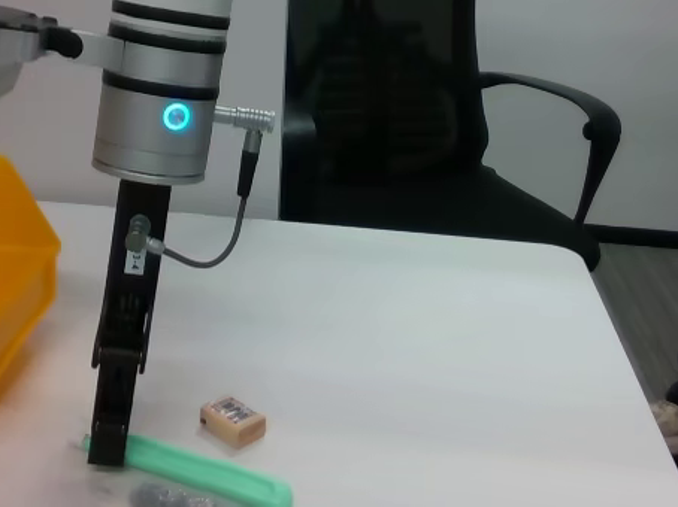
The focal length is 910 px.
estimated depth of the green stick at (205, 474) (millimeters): 460
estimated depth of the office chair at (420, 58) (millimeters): 1876
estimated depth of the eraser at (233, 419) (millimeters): 497
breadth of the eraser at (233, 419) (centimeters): 2.2
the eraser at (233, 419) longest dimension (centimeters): 3.5
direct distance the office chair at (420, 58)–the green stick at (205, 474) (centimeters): 149.4
